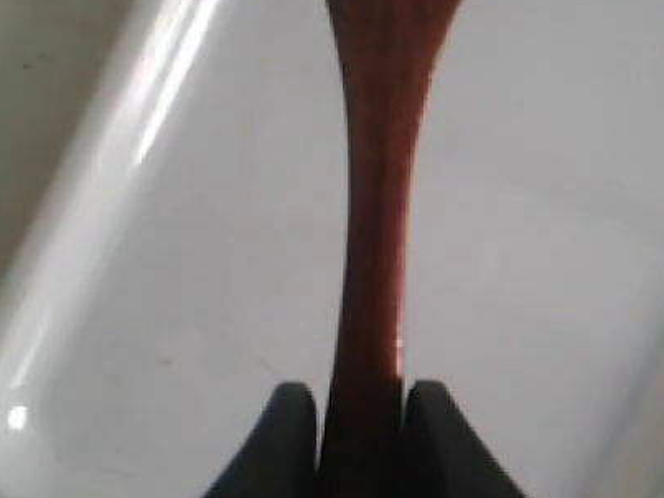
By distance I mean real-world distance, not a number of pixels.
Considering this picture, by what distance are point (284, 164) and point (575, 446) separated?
0.123 metres

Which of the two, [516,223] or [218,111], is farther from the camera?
[516,223]

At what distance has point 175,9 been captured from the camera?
192 mm

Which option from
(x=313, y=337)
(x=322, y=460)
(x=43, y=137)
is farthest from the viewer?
(x=313, y=337)

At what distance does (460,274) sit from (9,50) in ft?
0.413

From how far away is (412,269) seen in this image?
0.220 m

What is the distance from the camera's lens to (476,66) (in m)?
0.216

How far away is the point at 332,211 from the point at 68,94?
0.070 metres

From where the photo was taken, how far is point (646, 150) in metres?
0.232

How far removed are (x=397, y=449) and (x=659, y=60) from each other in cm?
16.7

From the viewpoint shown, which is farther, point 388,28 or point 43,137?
point 43,137

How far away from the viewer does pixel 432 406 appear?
0.357 ft

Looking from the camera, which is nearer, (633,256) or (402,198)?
(402,198)

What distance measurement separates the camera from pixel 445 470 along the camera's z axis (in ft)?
0.300

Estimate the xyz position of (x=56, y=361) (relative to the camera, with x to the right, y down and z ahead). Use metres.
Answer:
(-0.066, 0.027, 0.201)

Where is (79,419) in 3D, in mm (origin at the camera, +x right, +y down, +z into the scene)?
(-62, 42, 205)

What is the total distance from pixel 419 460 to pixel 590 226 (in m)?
0.152

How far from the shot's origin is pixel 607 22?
8.77 inches

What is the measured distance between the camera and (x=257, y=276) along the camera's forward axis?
0.210m

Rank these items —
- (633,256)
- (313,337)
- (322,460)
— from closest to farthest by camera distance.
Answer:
(322,460) < (313,337) < (633,256)

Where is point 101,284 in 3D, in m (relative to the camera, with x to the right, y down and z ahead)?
(-0.056, 0.009, 0.200)

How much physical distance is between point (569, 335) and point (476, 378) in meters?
0.031

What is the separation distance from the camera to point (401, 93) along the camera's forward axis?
109 mm
